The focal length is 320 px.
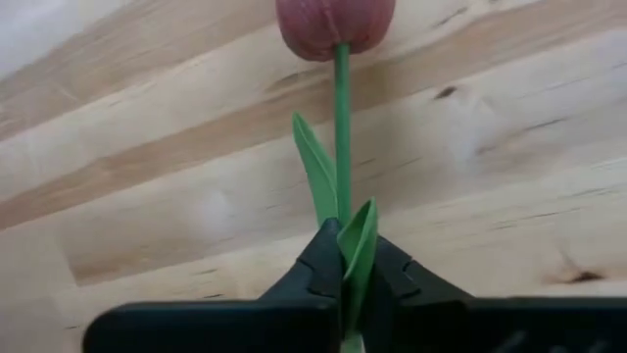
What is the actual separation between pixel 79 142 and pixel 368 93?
142 mm

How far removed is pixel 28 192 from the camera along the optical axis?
0.553 ft

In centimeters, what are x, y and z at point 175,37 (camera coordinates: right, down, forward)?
(-6.0, -5.8, 13.2)

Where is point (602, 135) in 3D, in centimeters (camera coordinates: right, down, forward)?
(9.7, -1.4, 10.8)

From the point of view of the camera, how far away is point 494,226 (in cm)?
12.2

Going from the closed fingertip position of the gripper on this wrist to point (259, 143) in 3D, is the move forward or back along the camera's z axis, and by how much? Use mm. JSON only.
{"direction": "forward", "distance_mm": 26}

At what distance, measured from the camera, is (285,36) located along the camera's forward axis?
0.100 meters

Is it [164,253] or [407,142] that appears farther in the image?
[164,253]

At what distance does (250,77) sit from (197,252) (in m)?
0.087

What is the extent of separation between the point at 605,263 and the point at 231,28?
0.553ft

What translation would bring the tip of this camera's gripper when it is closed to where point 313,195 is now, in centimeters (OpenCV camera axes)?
(-1.3, -1.0, 2.3)

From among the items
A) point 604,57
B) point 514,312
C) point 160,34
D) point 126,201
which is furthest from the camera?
point 126,201

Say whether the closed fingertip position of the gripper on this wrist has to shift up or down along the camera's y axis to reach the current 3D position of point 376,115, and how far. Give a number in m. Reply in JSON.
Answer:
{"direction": "up", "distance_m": 0.042}

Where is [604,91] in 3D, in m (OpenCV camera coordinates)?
(0.096, -0.028, 0.105)

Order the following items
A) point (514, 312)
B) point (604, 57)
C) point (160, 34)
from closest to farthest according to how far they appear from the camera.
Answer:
1. point (514, 312)
2. point (604, 57)
3. point (160, 34)

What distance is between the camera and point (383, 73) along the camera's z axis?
0.118 metres

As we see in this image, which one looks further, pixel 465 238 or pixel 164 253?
pixel 164 253

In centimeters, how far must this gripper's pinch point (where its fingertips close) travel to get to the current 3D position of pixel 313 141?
3.9

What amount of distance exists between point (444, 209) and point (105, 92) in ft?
0.522

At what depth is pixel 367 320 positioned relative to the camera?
0.259ft

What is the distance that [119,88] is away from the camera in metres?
0.144

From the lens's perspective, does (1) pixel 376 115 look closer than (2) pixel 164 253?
Yes

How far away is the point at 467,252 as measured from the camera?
0.414 ft

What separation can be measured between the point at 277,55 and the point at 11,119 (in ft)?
0.483

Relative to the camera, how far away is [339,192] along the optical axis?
0.346ft

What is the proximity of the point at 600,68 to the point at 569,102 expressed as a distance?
1.3cm

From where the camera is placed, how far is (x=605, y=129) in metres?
0.107
